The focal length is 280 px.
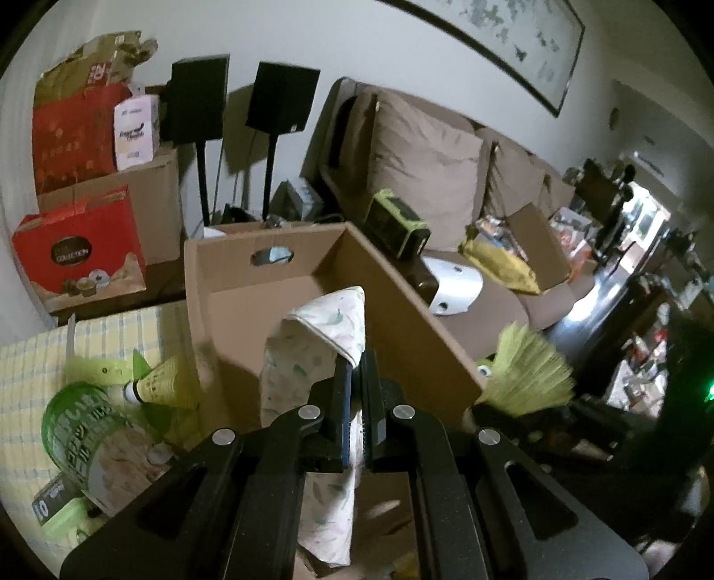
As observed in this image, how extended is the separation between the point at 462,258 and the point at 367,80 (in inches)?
30.87

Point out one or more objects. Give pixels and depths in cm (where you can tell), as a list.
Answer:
- white cloth (312, 339): 12.3 cm
- yellow checked tablecloth (40, 357)
- green can (85, 428)
- open cardboard box (401, 312): 32.0 cm

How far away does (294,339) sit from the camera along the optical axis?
125 millimetres

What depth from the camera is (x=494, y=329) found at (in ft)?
2.479

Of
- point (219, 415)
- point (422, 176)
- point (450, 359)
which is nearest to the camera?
point (219, 415)

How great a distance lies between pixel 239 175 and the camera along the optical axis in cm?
91.1

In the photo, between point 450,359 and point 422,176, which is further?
point 422,176

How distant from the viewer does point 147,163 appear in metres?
0.431

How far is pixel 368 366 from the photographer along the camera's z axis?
0.346ft

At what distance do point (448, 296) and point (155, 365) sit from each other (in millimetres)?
629

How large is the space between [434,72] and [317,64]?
1.727 feet

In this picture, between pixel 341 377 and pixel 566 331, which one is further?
pixel 566 331

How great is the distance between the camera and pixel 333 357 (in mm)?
120

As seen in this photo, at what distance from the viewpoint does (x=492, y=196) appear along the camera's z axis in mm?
1135

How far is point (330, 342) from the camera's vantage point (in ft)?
0.368

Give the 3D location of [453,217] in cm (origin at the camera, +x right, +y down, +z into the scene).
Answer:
(36.6, -26.0, 95.8)

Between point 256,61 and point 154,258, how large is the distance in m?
0.700

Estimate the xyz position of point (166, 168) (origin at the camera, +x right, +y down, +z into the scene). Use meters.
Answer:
(-0.403, -0.254, 0.445)
